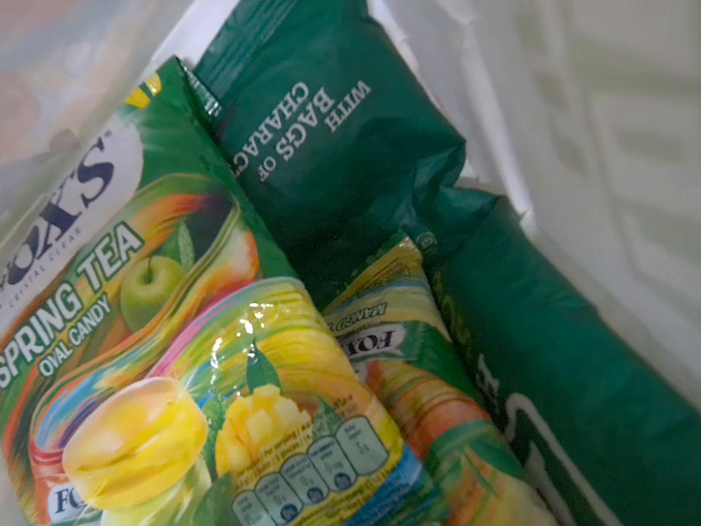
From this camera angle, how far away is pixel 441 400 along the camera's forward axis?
4.39 inches

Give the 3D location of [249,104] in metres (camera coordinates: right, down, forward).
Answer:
(-0.033, -0.044, 0.134)

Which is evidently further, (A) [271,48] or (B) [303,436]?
(A) [271,48]

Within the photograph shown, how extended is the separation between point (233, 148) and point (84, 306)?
0.07 meters

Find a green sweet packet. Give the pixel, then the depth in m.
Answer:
(164, 351), 0.109 m

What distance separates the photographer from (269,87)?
0.433 ft

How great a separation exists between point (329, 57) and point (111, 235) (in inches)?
3.14

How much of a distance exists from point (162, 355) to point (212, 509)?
4.1 centimetres

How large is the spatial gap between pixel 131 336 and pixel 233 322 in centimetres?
3.3

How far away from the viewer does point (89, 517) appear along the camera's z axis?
0.10m

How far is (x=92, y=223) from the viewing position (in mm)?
121

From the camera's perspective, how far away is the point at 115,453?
0.341 feet

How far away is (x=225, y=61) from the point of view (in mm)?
132

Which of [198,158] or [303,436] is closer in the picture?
[303,436]

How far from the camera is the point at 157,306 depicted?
0.365 ft

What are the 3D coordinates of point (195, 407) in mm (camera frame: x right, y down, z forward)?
(-42, 36, 103)

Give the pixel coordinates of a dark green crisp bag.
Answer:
[332, 124]

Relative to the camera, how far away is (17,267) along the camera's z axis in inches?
5.06
